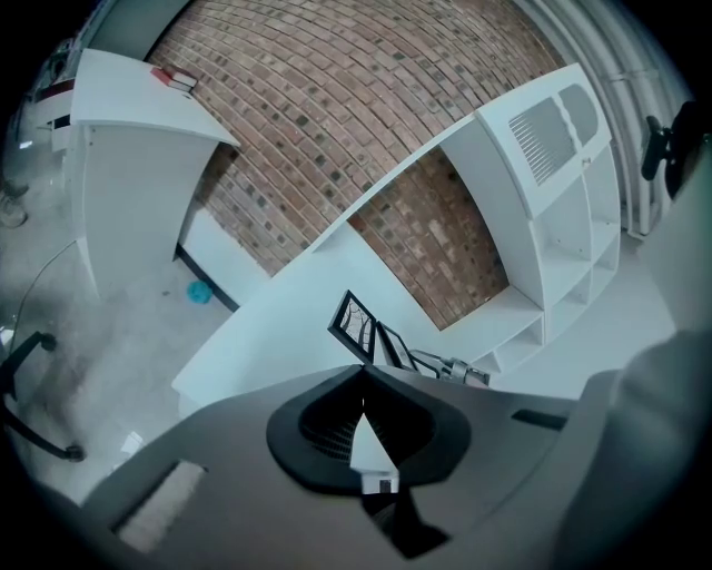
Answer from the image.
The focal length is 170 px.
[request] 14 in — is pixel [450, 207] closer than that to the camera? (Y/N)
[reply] N
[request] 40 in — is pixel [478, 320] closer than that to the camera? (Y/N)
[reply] Y
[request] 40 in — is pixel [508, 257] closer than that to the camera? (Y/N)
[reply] Y
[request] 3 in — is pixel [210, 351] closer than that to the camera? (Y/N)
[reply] N
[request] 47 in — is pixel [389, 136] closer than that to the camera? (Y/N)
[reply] Y
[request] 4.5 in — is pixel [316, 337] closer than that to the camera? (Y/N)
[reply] N
